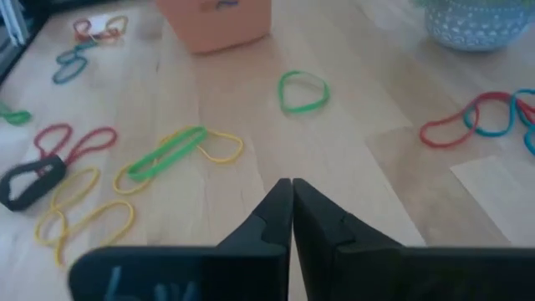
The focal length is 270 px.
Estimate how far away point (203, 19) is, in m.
0.311
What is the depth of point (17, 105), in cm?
34.2
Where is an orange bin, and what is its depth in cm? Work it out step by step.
Position in the image: (214, 24)
Opposite edges: (171, 26), (270, 26)
Size in the image = 270 - 171 = 99 px
Actual size ≈ 12.1 cm
Distance = focal length * actual size / size in the image = 270 * 12.1 / 99 = 33.0 cm
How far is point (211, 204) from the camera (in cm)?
21.4
